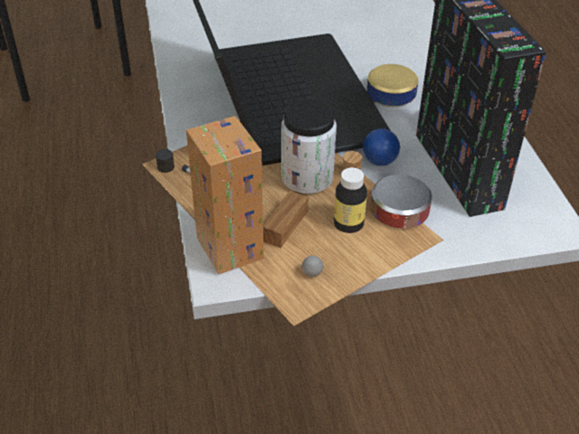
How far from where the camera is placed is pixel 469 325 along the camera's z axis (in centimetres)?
218.3

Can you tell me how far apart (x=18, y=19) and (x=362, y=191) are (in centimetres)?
266.3

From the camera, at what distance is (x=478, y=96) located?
3.490 feet

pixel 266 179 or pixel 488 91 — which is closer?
pixel 488 91

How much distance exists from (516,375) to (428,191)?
1086 mm

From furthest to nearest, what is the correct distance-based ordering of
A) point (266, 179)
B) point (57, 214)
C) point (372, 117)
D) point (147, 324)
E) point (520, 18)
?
1. point (520, 18)
2. point (57, 214)
3. point (147, 324)
4. point (372, 117)
5. point (266, 179)

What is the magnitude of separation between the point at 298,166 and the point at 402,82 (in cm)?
30.0

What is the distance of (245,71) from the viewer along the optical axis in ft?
4.611

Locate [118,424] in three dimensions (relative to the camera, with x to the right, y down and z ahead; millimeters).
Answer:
(-411, 501, 1952)

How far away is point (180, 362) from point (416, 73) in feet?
3.414

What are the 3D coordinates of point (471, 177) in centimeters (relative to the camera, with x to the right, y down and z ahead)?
(25.4, -5.5, 112.9)

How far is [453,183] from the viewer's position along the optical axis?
119.2cm

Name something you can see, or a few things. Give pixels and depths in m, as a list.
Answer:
- ball [381, 147]: 1.203 m
- block [285, 219]: 1.111 m

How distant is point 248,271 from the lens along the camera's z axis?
1.080 m

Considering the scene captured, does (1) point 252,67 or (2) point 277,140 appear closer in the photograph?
(2) point 277,140

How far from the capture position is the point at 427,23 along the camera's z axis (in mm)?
1556

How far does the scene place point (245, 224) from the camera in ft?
3.401

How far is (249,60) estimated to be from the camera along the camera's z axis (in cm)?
143.1
